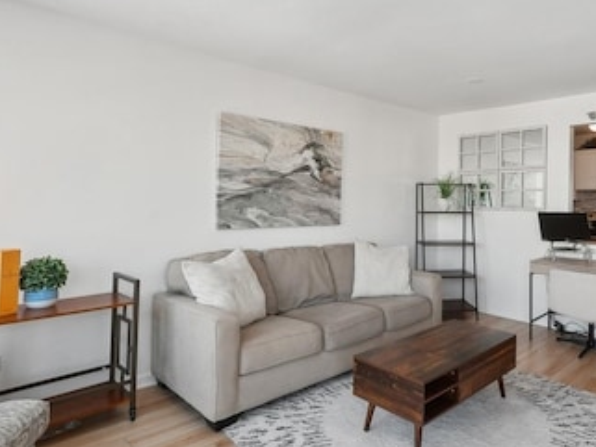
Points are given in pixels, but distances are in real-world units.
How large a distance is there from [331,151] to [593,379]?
292cm

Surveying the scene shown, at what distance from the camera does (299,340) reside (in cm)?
288

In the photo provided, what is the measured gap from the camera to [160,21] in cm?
288

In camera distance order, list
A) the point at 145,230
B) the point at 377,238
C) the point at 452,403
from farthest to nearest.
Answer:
the point at 377,238 → the point at 145,230 → the point at 452,403

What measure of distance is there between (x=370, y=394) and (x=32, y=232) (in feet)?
7.14

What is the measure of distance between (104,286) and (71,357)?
1.45ft

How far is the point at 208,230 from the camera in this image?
3.59 metres

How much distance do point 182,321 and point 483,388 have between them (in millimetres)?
1917

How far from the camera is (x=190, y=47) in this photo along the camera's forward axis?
3.35 m

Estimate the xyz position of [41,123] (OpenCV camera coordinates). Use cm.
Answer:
(-144, -61, 295)

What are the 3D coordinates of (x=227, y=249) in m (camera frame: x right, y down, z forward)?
(-0.48, 0.19, 3.63)

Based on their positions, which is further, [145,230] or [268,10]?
[145,230]

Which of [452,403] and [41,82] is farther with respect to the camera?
[41,82]

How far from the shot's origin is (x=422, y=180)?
498 centimetres

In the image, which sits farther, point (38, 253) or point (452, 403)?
point (38, 253)

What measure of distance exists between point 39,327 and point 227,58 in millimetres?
2178

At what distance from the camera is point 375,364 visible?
7.73 feet

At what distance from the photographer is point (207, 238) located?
359 cm

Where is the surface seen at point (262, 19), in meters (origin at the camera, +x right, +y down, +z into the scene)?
(-0.17, -1.25, 2.67)

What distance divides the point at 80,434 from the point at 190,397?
547 mm

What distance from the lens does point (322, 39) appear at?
9.54 feet

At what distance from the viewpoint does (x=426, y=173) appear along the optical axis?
16.4ft

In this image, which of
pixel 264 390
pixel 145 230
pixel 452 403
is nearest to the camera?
pixel 452 403
